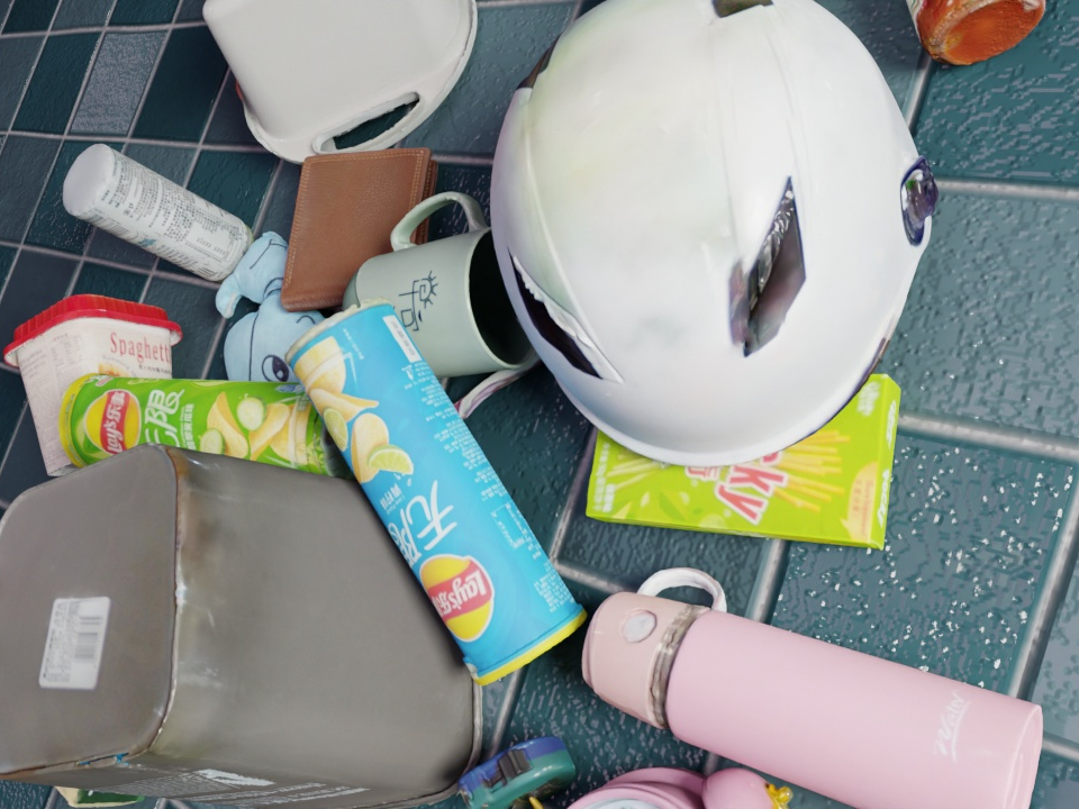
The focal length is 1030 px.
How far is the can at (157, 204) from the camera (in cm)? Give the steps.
Opposite edges: (68, 170), (242, 257)
Physical size ≈ 15.3 cm
Size in pixels = sqrt((242 - 68)^2 + (257 - 170)^2) = 195 px
Distance from the camera = focal length * physical size / size in pixels = 1030 * 15.3 / 195 = 80.8 cm
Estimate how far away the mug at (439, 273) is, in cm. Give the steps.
Opposite edges: (430, 196), (494, 372)
Physical size ≈ 11.6 cm
Size in pixels = sqrt((494 - 430)^2 + (372 - 196)^2) = 187 px
Distance from the camera = focal length * physical size / size in pixels = 1030 * 11.6 / 187 = 63.9 cm
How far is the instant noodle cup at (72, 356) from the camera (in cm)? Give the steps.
Opposite edges: (42, 455), (179, 326)
Physical size ≈ 15.3 cm
Size in pixels = sqrt((179 - 42)^2 + (455 - 326)^2) = 188 px
Distance from the camera = focal length * physical size / size in pixels = 1030 * 15.3 / 188 = 83.8 cm
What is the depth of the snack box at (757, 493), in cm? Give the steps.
Opposite edges: (598, 432), (893, 462)
Physical size ≈ 15.6 cm
Size in pixels = sqrt((893 - 598)^2 + (462 - 432)^2) = 297 px
Distance from the camera = focal length * physical size / size in pixels = 1030 * 15.6 / 297 = 54.1 cm
